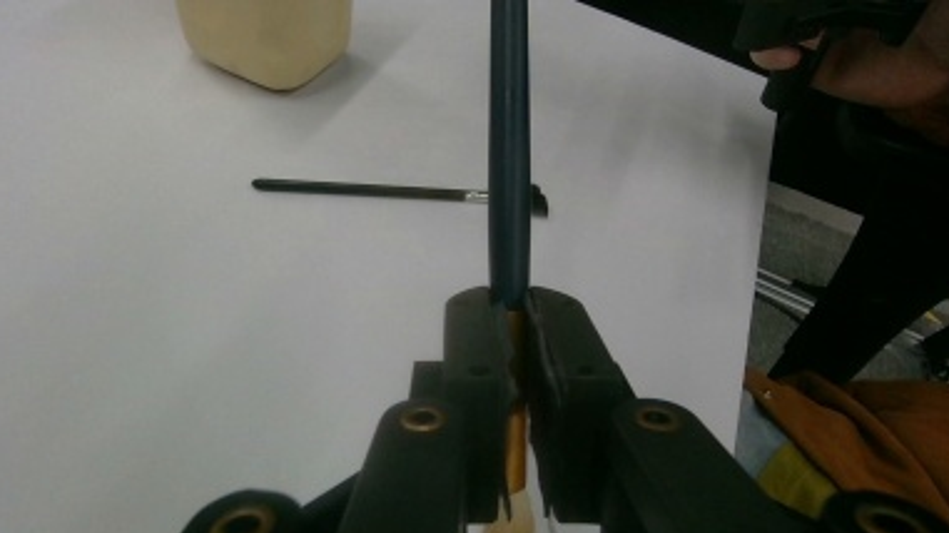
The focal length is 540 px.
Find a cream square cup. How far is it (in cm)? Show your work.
Pixel: (267, 38)
Edges: (190, 46), (347, 46)
Apparent span = 347 - 190 = 157 px
Physical span ≈ 9.3 cm
Distance = focal length * physical span / apparent span = 540 * 9.3 / 157 = 32.0 cm
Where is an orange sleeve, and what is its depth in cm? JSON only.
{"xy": [878, 437], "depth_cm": 33.1}
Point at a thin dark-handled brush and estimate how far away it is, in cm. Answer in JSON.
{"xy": [509, 150], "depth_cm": 8.2}
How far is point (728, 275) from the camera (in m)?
0.32
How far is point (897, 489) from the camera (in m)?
0.29
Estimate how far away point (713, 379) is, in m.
0.27
